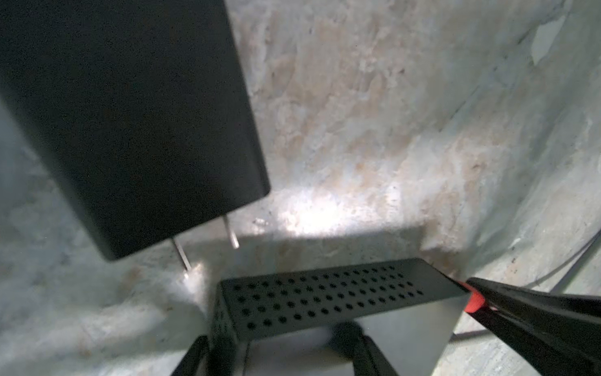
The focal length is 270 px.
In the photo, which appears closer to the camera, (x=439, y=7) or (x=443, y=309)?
(x=439, y=7)

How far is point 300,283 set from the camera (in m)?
0.097

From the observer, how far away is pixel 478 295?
14.7 centimetres

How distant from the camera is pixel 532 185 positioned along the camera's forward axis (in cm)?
16.5

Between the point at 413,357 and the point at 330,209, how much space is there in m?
0.071

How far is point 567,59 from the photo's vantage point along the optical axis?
5.33 inches

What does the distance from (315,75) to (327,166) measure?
2.8 centimetres

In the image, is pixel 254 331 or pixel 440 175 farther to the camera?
pixel 440 175

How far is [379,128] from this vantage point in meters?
0.098

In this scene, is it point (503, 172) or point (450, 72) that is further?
point (503, 172)

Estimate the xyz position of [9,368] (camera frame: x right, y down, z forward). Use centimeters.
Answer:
(-7.9, 4.6, 6.8)

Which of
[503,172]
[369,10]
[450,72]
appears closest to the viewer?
[369,10]

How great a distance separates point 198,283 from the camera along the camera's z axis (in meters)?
0.086

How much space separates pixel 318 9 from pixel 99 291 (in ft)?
0.308

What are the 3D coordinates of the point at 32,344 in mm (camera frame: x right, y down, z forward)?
(-73, 40, 69)

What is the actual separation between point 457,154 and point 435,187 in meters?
0.016

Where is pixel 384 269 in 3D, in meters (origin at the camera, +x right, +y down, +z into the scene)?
(0.035, 0.032, 0.119)

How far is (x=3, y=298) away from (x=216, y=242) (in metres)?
0.053

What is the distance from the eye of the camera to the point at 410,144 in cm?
10.8

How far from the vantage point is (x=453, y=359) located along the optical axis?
0.688ft

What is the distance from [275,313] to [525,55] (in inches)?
5.40

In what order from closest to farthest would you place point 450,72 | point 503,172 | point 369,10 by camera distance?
point 369,10
point 450,72
point 503,172

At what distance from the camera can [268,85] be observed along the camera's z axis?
0.245 ft
